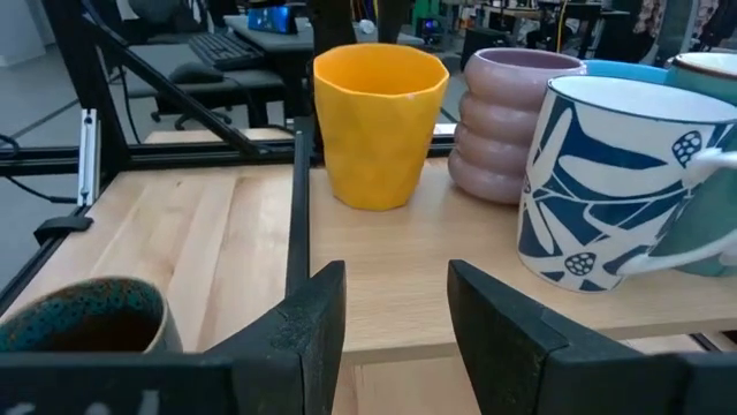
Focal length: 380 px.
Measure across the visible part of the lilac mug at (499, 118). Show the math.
True span ≈ 12.5 cm
Edges: (462, 190), (535, 49)
Span in the image = √((535 − 462)² + (190 − 49)²) = 159 px
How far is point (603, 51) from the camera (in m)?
3.775
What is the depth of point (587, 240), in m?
0.196
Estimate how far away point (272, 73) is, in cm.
95.8
